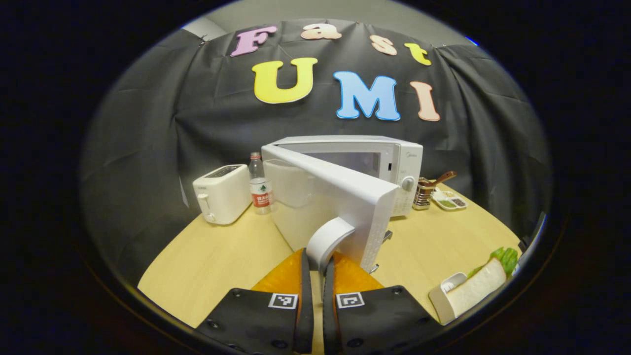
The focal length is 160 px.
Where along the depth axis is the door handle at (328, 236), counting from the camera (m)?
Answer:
0.118 m
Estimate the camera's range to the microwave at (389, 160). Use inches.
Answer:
16.3 in
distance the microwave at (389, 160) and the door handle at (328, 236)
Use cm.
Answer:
37.5 cm
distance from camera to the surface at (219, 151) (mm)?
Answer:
700 mm
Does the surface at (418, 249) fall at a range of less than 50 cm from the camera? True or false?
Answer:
true
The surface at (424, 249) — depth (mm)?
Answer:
313 mm
